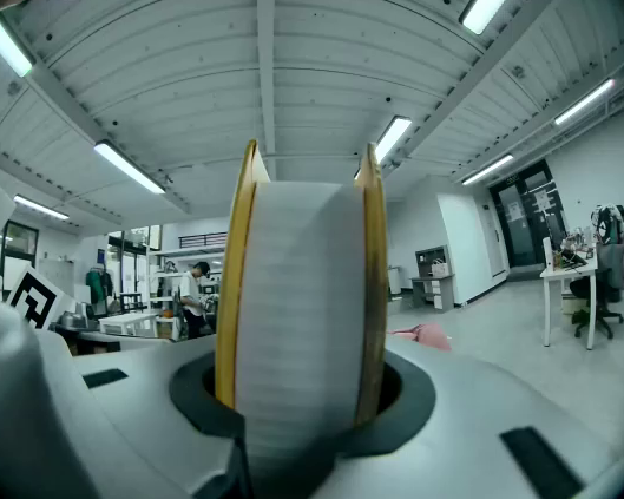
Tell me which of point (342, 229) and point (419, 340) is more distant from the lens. point (419, 340)
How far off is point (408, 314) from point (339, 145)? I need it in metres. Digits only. 3.42
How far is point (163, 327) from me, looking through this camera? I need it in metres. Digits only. 2.34
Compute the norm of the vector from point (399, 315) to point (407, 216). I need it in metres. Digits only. 2.29
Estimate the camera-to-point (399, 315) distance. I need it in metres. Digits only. 3.45
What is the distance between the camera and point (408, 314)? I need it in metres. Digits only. 3.37
